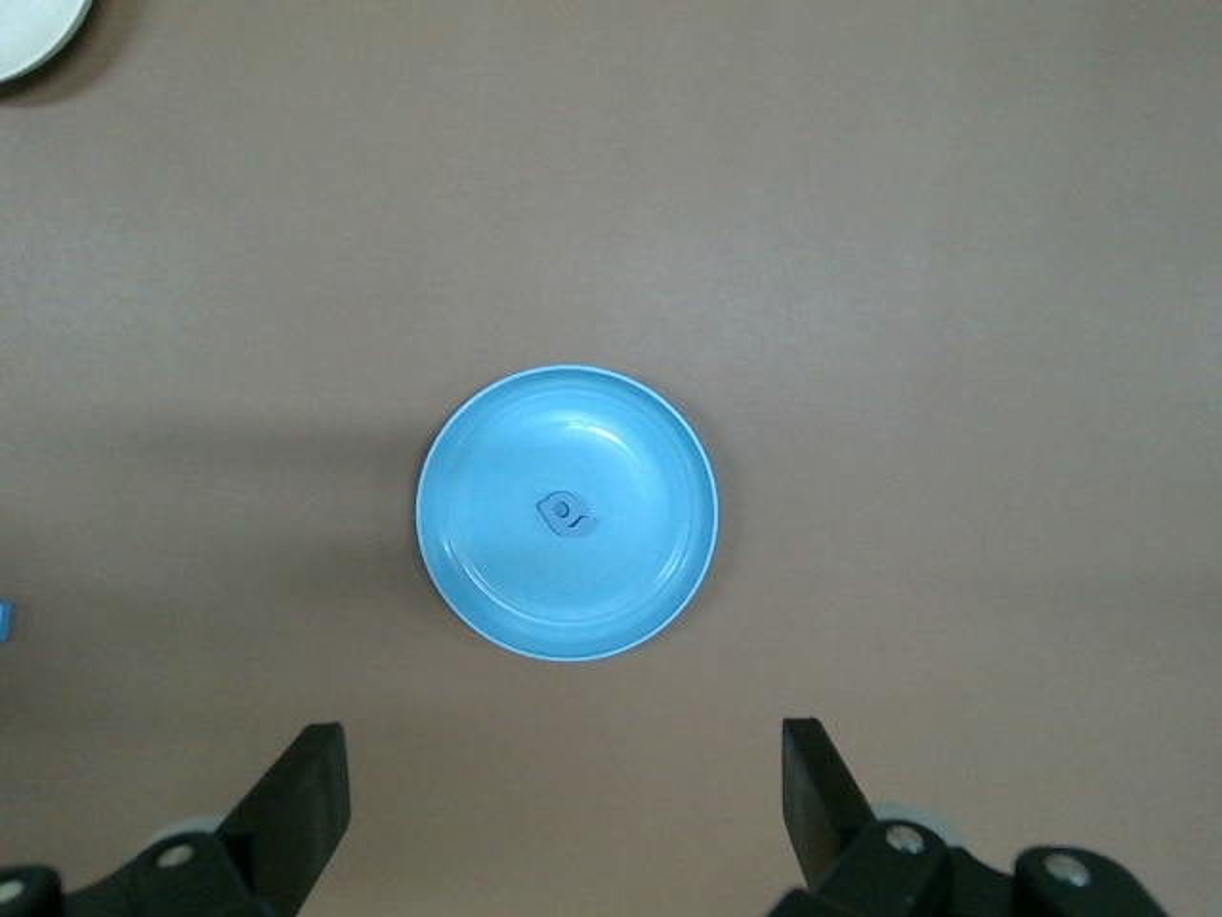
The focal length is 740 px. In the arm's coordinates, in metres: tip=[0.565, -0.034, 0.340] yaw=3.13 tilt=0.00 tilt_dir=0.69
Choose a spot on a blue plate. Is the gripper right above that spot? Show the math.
Blue plate: pixel (566, 497)
Spot straight below the gripper: (594, 491)
Offset right in the image ≈ -0.020 m
Offset up in the image ≈ -0.003 m
Image right, in the arm's axes = (cos(yaw), sin(yaw)) = (cos(3.13), sin(3.13)) = (-1.000, 0.012)
Image up, in the arm's axes = (-sin(yaw), cos(yaw)) = (-0.012, -1.000)
Move = offset right · image right + offset up · image up = -0.020 · (-1.000, 0.012) + (-0.003) · (-0.012, -1.000) = (0.020, 0.003) m
Target = tip + move = (0.565, -0.034) + (0.020, 0.003) = (0.585, -0.031) m
Distance to move = √(0.020² + 0.003²) = 0.02022 m
Lined up (within 0.02 m)? 0.02022 ≥ 0.02, so no
